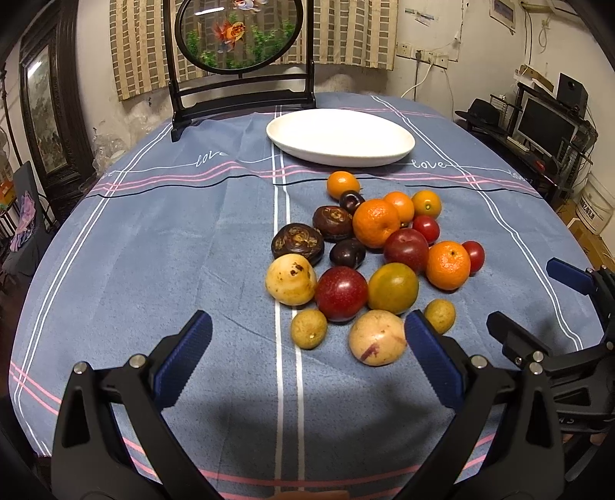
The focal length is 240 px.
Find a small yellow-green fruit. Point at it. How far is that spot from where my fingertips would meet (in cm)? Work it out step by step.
Where the fingertips would meet: at (306, 305), depth ≈ 13.1 cm
Small yellow-green fruit: at (308, 329), depth ≈ 14.7 cm
Ahead = object depth - fingertip depth = 14.7 - 13.1 = 1.6 cm
Right of the fingertips ≈ 0.1 cm
Down from the fingertips ≈ 2.1 cm
Straight-line distance = √(ahead² + right² + down²) = √(1.6² + 0.1² + 2.1²) = 2.6 cm
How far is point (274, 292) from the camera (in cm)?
16.7
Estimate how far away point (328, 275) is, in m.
0.16
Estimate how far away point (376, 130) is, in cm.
41.7
